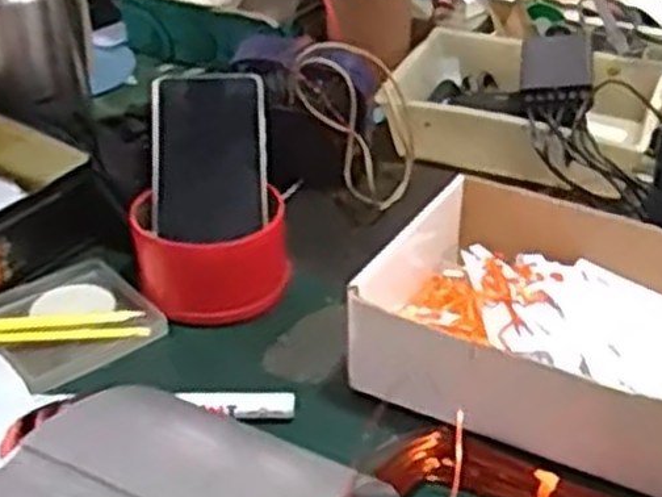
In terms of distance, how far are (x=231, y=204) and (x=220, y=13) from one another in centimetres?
33.9

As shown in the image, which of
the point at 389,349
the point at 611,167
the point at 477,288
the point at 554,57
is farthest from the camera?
the point at 554,57

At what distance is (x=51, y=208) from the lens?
2.512ft

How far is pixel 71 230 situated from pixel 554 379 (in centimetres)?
39.7

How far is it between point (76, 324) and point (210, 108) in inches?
7.18

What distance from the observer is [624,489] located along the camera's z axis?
0.568 metres

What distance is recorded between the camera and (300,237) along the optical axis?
84.7 centimetres

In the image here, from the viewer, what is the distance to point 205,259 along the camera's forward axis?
2.314 ft

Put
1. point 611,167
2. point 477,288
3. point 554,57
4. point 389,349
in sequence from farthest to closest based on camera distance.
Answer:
point 554,57 > point 611,167 > point 477,288 > point 389,349

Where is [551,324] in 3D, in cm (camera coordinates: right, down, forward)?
(14.9, 5.2, 65.8)

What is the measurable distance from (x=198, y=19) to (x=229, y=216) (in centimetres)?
35.2

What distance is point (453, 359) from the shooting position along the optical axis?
0.592 m

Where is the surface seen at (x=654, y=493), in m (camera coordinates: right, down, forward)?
(0.191, 0.146, 0.563)

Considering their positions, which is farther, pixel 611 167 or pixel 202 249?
pixel 611 167

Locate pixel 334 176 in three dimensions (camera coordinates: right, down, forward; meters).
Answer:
(0.005, -0.063, 0.882)

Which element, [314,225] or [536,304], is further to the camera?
[314,225]

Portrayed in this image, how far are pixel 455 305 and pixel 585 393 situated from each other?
0.503ft

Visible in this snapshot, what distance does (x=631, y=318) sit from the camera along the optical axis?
2.176 ft

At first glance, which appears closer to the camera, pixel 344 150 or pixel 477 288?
pixel 477 288

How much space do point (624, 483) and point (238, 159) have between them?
36.9 centimetres

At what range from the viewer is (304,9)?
1.026 metres

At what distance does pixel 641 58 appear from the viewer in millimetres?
960

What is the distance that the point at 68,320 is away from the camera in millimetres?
725
